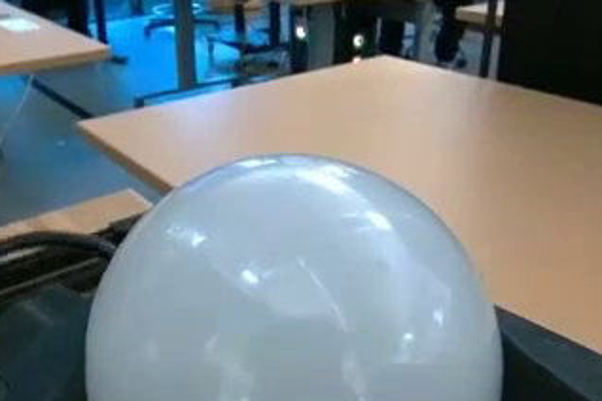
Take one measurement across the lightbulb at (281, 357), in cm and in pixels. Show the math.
Actual span ≈ 5.4 cm
Edge pixels: (86, 357), (500, 357)
Apparent span = 500 - 86 = 414 px
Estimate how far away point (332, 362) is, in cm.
7.3
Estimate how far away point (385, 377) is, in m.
0.07
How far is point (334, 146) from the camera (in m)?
0.85
